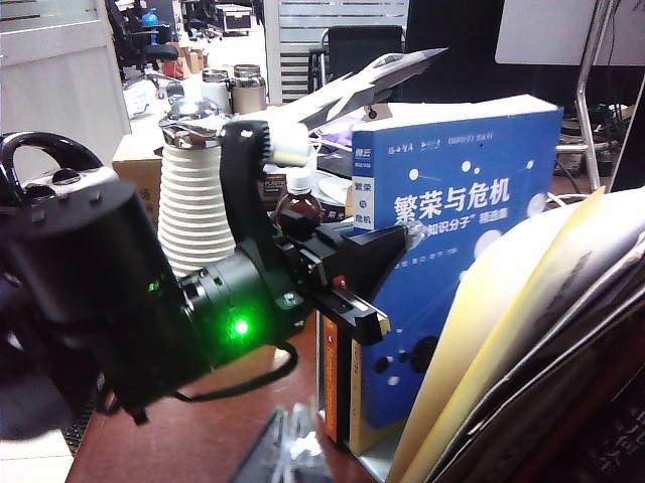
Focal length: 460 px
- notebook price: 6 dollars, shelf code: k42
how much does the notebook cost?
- the notebook costs 6 dollars.
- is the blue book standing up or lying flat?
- standing upright
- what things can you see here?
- there's a black robot arm with a gripper, some books and papers, a model jet, a ribbed white container, a small brown bottle, a kettle-like thing with a black handle, and office chairs in the back.
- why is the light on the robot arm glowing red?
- it isn't red, the light glowing on the arm is green.
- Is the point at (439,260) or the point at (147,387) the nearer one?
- The point at (147,387)
